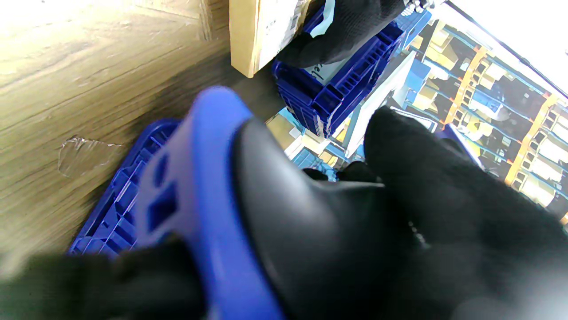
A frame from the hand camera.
1. What's the camera depth reading for the box seen at (261,31)? Measure in centimeters.
approximately 24.7 centimeters
2. Would you say the scanner seen at (249,213) is behind pixel (526,31), depth-wise, from the camera's view? Write 1 for yes and 0 for no.
0
3. how far past pixel (379,166) is pixel (92,233), depth-wise
Measure in centimeters.
approximately 23.5 centimeters
4. distance camera pixel (149,116)
Measure in centimeters.
approximately 29.4 centimeters
5. Camera distance of pixel (396,178)? Measure in centimeters.
approximately 6.6 centimeters
6. what depth is pixel (299,110) at
Measure in centimeters.
approximately 47.3 centimeters
7. What's the 3D distance pixel (526,31) to the scanner seen at (249,213)? Measure in centimeters.
approximately 156.3 centimeters
8. i need the depth for pixel (345,304)
Measure in centimeters.
approximately 4.8 centimeters
